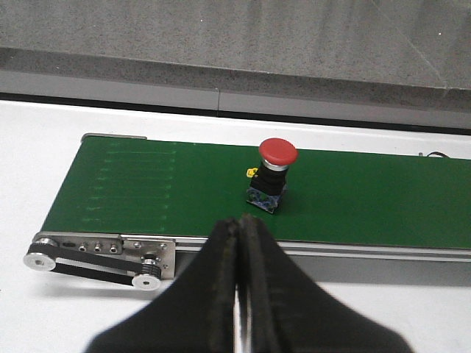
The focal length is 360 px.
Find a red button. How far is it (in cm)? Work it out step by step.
Position in the image: (278, 152)
Edge pixels: (259, 145), (296, 157)
Size in pixels = sqrt((296 - 259)^2 + (157 - 145)^2) = 39 px
Actual size: about 3.7 cm
Distance from the camera = focal length * actual size / size in pixels = 360 * 3.7 / 39 = 34.2 cm
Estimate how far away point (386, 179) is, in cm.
44.6
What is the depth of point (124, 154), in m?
0.436
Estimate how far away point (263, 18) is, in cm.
76.9
